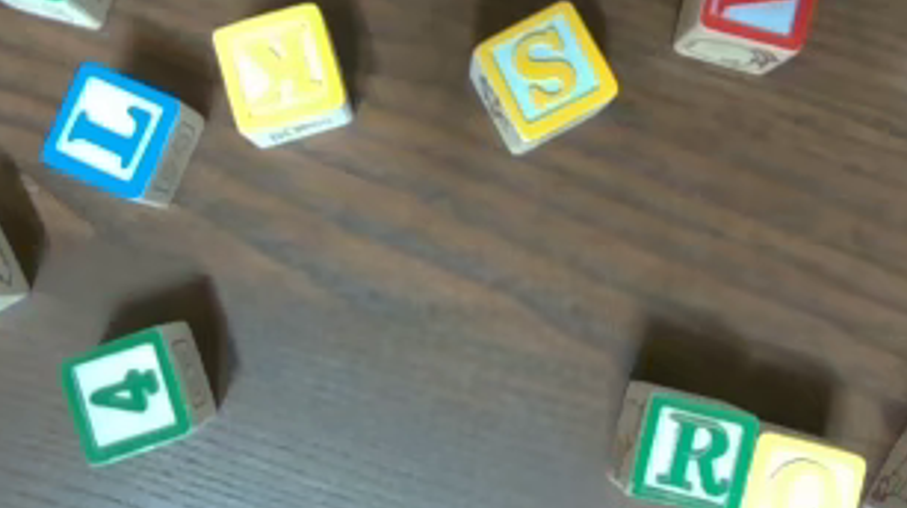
### If the arm is centered on the yellow-topped cube at <545, 81> and needs to be centered on the green-lettered cube at <137, 385>, does it move left or right in the camera view?
left

### Would a robot be mistaken if it reported that the green-lettered cube at <137, 385> appears left of the yellow-topped cube at <545, 81> in the camera image?
no

### Nudging the yellow-faced block at <808, 474> so it sits further from the image's vertical centre line means moving it which way, left or right?
right

